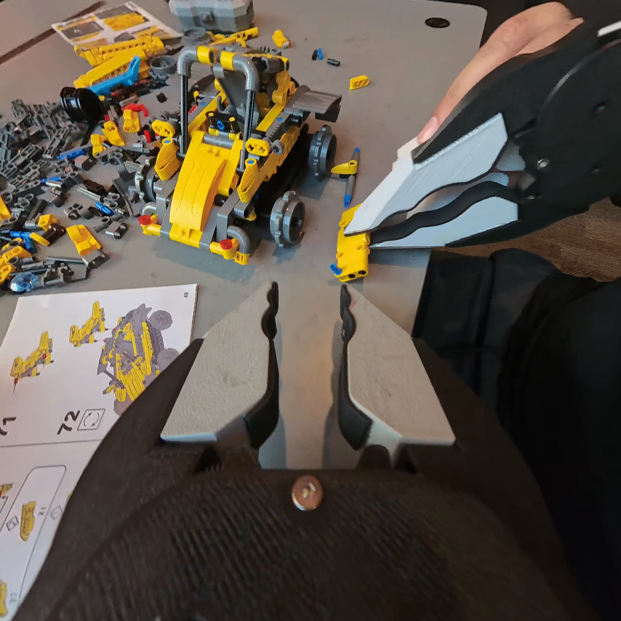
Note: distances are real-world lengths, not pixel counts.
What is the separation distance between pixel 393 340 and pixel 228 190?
5.95 inches

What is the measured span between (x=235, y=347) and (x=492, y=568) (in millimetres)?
78

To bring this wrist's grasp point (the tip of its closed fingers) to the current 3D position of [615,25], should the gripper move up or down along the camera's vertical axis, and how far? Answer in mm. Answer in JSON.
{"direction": "up", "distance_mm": 99}

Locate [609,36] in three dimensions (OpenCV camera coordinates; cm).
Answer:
(12.1, -11.1, 10.6)

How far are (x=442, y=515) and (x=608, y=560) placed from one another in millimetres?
201

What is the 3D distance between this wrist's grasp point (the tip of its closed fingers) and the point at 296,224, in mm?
61

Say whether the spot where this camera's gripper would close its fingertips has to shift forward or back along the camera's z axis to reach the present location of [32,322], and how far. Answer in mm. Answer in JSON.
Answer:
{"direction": "forward", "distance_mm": 29}

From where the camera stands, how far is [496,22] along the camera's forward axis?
0.721 m

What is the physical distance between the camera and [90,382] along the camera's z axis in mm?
162

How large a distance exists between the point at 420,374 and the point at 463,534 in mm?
41

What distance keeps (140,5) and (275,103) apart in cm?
47.9

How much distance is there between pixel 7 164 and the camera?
242 millimetres

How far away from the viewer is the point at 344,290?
0.404ft

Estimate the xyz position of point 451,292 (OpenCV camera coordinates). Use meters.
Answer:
(0.167, -0.021, 0.308)

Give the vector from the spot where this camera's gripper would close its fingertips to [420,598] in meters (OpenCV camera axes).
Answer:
(0.016, 0.057, -0.114)

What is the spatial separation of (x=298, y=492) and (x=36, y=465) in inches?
6.74

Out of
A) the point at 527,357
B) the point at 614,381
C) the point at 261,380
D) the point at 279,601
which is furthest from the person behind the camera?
the point at 527,357

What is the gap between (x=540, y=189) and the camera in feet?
0.463

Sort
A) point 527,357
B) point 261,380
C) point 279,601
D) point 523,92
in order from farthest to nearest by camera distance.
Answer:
point 527,357 > point 523,92 > point 261,380 > point 279,601

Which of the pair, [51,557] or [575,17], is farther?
[575,17]

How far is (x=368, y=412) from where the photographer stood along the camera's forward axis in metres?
0.068

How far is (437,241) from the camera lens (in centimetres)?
17.7

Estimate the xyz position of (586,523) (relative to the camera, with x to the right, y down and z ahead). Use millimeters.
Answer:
(165, 128, 156)

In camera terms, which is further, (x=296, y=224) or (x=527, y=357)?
(x=527, y=357)

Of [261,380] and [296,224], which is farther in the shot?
[296,224]

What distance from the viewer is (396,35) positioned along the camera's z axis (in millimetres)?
359

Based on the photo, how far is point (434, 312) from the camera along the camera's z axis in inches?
11.83
